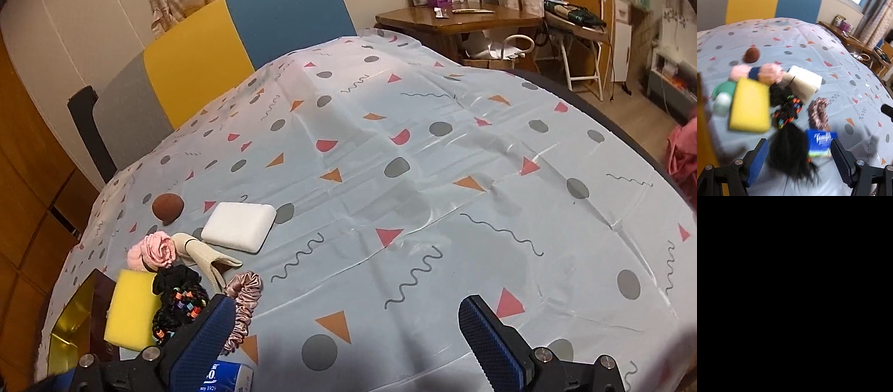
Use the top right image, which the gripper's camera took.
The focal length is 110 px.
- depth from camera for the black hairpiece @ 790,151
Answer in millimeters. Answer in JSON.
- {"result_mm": 153}
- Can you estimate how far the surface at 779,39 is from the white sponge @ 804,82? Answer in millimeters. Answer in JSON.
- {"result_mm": 323}
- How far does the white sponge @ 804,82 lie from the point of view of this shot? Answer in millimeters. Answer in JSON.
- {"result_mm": 256}
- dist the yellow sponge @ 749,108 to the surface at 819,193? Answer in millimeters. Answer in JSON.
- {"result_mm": 198}
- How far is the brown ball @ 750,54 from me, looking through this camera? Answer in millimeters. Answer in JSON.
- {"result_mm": 289}
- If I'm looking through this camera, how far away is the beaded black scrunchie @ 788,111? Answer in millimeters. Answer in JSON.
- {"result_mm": 205}
